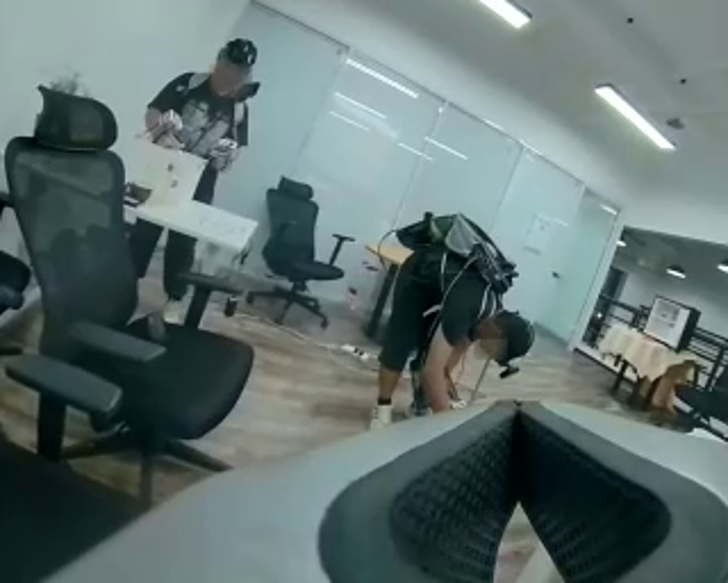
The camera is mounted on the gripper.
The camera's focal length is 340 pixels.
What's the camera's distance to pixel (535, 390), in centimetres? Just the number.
283.0
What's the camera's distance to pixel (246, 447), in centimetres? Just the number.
145.7
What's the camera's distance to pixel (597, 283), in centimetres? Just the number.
411.8
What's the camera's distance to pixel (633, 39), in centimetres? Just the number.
208.3
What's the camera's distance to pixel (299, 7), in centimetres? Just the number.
275.5
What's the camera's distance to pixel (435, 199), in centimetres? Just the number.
348.1
